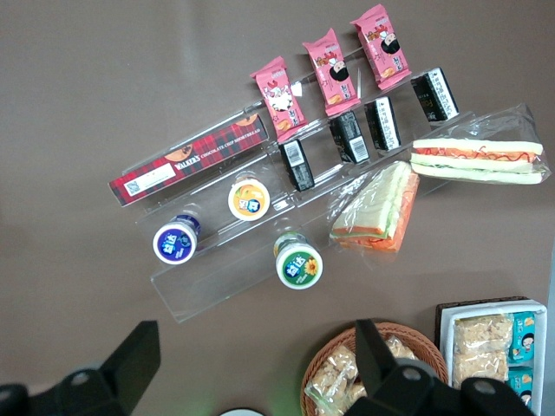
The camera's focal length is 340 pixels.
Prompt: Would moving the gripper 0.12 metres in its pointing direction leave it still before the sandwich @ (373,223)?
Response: yes

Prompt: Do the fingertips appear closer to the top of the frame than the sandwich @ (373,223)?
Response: no

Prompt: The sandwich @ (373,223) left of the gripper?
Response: no

